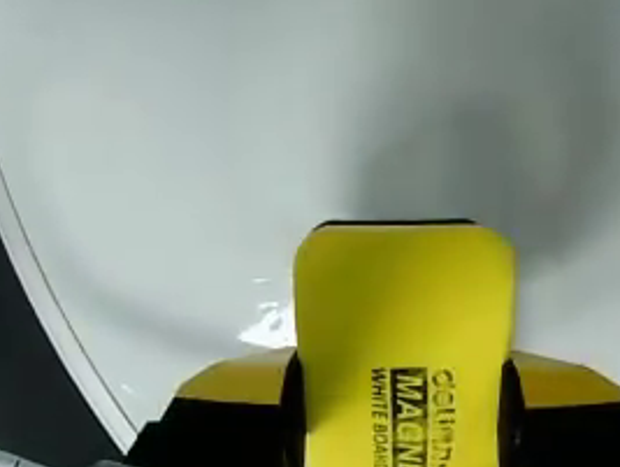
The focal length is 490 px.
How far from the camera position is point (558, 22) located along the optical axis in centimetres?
13.9

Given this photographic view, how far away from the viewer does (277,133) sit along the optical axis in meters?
0.167

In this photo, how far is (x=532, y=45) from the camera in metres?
0.143

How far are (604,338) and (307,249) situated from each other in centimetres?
12.4

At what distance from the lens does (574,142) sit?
145 millimetres

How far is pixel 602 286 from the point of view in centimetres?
15.1

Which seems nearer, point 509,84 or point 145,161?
point 509,84

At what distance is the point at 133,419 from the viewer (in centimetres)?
20.4

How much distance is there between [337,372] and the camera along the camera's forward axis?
0.331 feet

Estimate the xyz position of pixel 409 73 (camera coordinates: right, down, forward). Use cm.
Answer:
(3.3, -5.3, 15.4)

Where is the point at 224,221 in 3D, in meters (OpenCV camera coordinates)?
(-0.031, -0.004, 0.177)

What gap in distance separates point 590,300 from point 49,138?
0.225 m

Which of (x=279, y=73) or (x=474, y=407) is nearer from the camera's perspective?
(x=474, y=407)

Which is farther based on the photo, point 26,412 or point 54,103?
point 26,412

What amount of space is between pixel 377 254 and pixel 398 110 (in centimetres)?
7.5

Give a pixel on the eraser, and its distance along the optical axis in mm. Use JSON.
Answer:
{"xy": [402, 300], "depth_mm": 98}

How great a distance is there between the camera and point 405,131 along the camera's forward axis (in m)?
0.157

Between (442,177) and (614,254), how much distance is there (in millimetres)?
68
